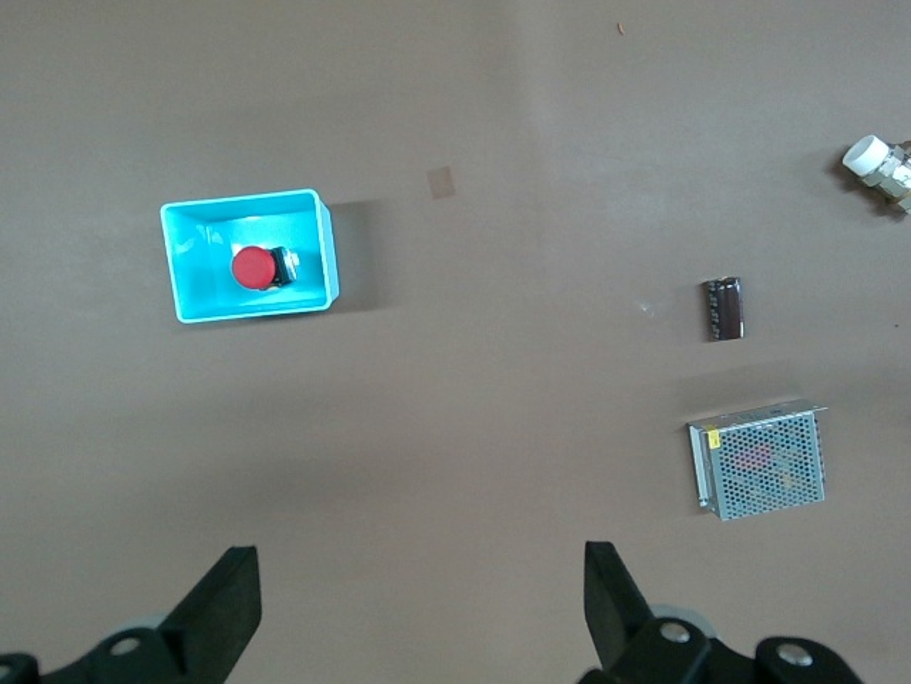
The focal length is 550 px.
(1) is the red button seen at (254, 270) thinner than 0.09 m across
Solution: Yes
